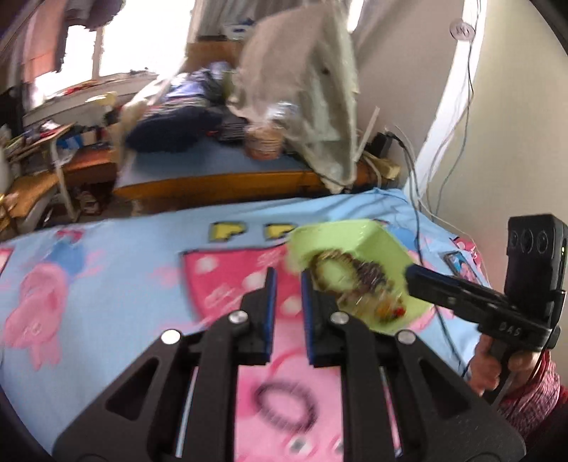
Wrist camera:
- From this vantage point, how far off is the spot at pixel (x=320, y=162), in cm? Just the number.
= 46.0
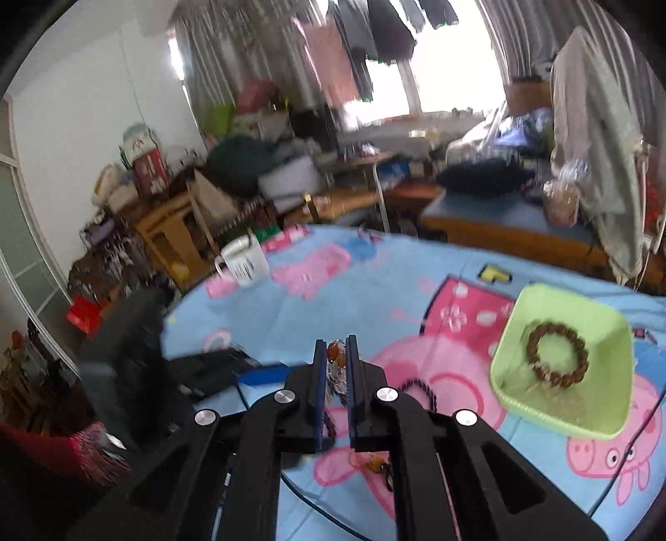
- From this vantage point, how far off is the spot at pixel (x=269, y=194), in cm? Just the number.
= 163.5
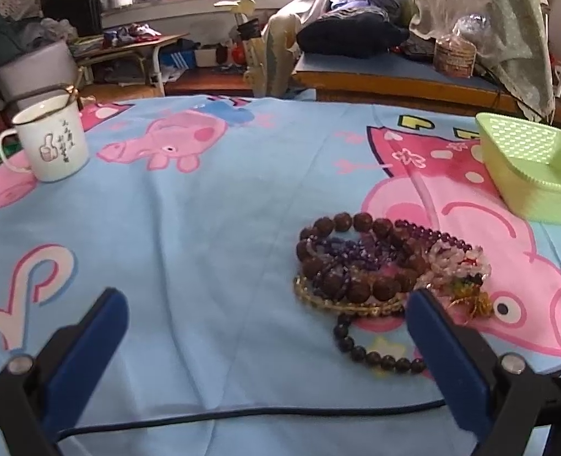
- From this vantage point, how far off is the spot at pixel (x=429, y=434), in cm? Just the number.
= 14.7
